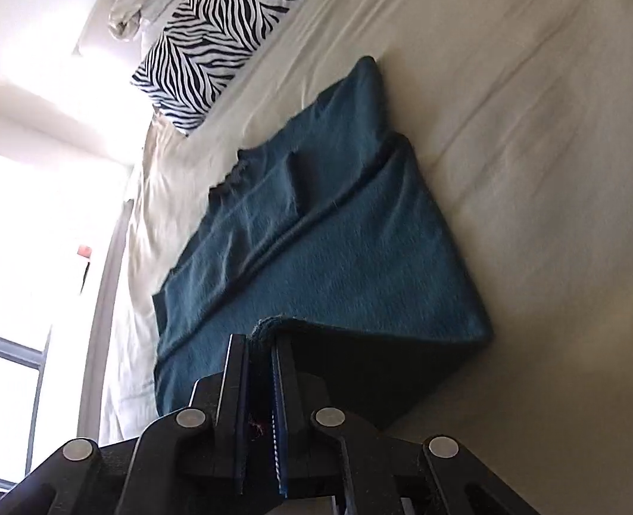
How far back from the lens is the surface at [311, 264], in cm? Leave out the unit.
34.6
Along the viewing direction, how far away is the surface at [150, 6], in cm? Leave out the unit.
81.6
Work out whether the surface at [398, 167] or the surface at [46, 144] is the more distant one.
surface at [46, 144]
